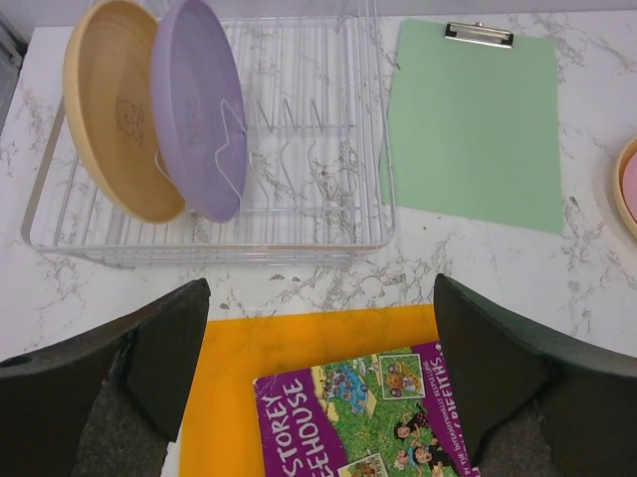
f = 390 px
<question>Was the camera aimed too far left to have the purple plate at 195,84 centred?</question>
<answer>no</answer>
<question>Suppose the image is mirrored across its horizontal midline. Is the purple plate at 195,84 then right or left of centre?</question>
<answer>left</answer>
